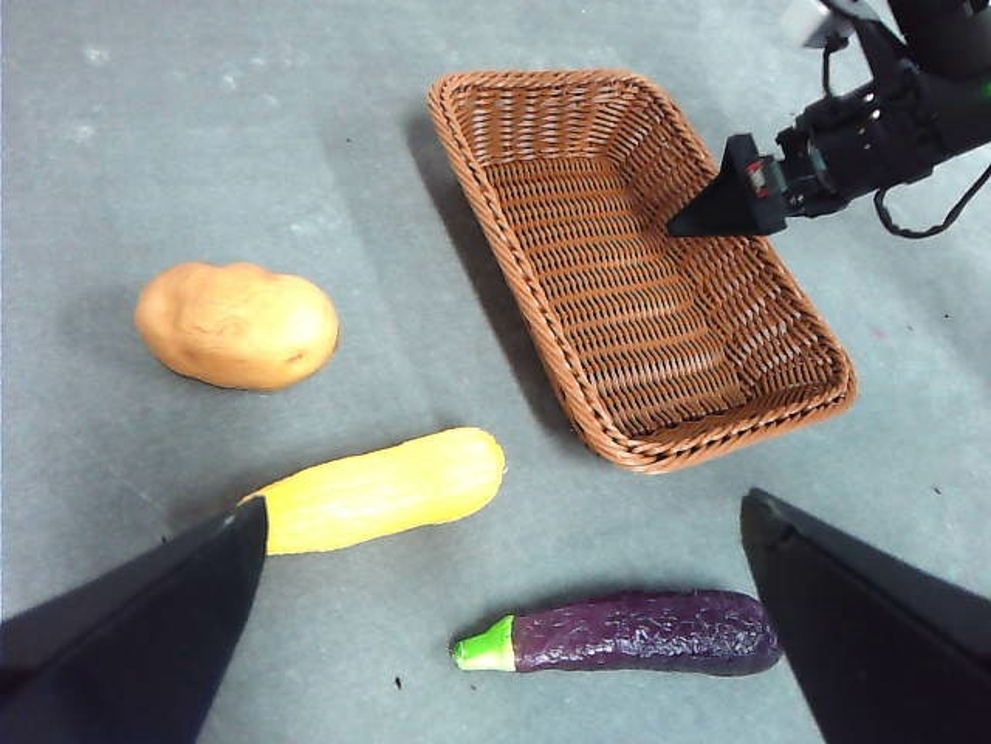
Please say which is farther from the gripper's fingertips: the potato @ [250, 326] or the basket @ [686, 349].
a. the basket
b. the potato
a.
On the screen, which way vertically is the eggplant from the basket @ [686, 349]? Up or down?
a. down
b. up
a.
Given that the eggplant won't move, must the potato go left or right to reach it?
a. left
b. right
b.
